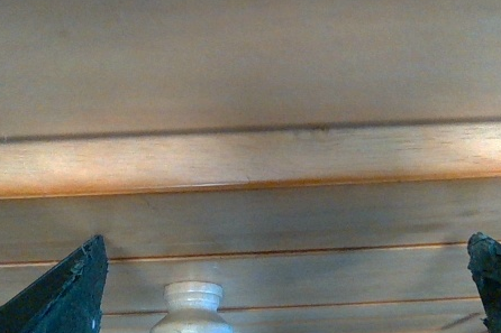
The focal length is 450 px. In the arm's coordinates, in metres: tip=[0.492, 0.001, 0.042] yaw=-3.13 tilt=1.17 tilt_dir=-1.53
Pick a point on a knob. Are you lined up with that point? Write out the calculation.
Knob: at (190, 321)
Going straight down, the gripper lands at: (279, 245)
Gap right in the picture ≈ -0.023 m
Gap up in the picture ≈ -0.010 m
Picture right, in the arm's axes = (cos(yaw), sin(yaw)) = (cos(-3.13), sin(-3.13)) = (-1.000, -0.012)
Picture up, in the arm's axes = (-sin(yaw), cos(yaw)) = (0.012, -1.000)
Move = gap right × picture right + gap up × picture up = -0.023 × (-1.000, -0.012) + (-0.010) × (0.012, -1.000) = (0.023, 0.010) m
Goal = tip + move = (0.492, 0.001) + (0.023, 0.010) = (0.515, 0.011) m
Length of the move = √(0.023² + 0.010²) = 0.025 m
Lined up (within 0.02 m)? 0.025 ≥ 0.02, so no
